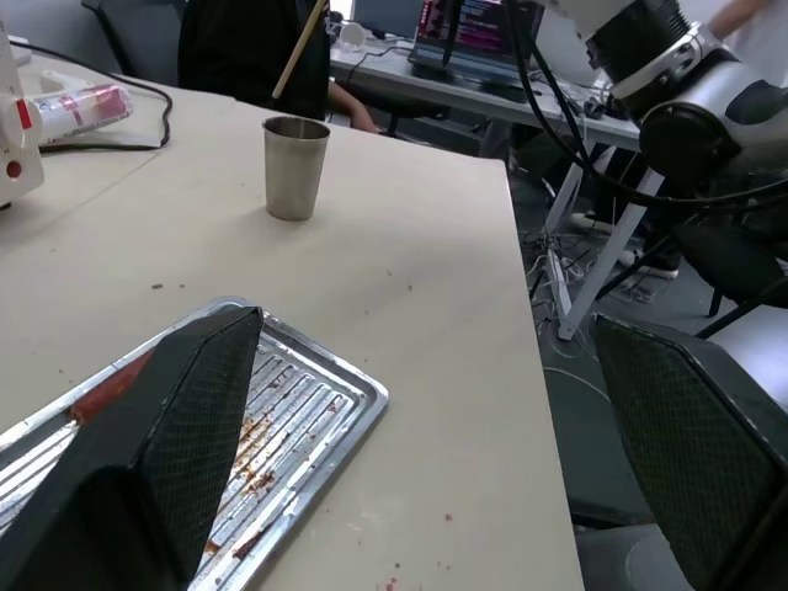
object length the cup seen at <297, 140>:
101 mm
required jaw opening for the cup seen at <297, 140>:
49 mm
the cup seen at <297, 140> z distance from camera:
411 mm
